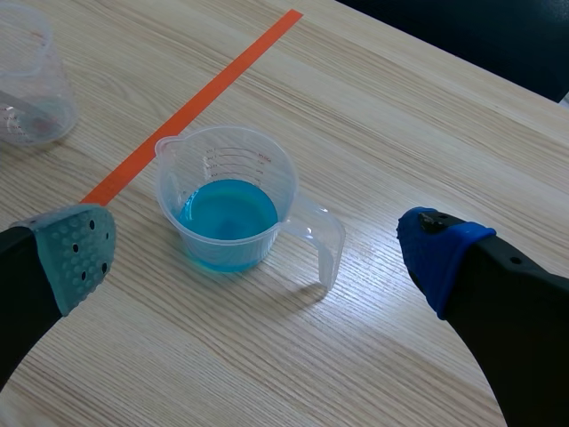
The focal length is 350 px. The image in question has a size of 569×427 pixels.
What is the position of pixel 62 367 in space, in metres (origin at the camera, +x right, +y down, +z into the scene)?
(-0.160, 0.110, 0.242)

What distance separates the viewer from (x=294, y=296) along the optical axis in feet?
0.95

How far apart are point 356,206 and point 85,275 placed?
0.27m

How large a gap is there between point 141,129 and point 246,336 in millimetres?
226

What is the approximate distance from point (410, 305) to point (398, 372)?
0.06 meters

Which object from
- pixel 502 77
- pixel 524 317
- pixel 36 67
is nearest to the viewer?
pixel 524 317

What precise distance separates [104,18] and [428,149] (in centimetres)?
41.5

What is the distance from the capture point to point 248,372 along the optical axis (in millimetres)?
258

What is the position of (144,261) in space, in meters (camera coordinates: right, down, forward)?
(-0.119, 0.041, 0.285)

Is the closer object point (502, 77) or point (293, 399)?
point (293, 399)

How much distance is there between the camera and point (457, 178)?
377 mm

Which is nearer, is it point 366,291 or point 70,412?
point 70,412

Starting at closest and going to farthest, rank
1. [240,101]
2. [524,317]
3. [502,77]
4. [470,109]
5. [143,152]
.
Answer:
1. [524,317]
2. [143,152]
3. [240,101]
4. [470,109]
5. [502,77]

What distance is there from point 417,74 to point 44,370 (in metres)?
0.49

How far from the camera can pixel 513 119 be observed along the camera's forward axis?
1.435ft

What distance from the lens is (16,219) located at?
0.29 m

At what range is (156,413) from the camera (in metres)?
0.24

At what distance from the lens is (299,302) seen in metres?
0.29

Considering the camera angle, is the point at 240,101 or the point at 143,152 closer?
the point at 143,152

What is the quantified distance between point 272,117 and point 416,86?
19.8cm

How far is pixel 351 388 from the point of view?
10.35 inches

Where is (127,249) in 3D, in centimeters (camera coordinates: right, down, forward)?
(-13.5, 3.2, 28.7)

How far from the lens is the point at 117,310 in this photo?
0.27m
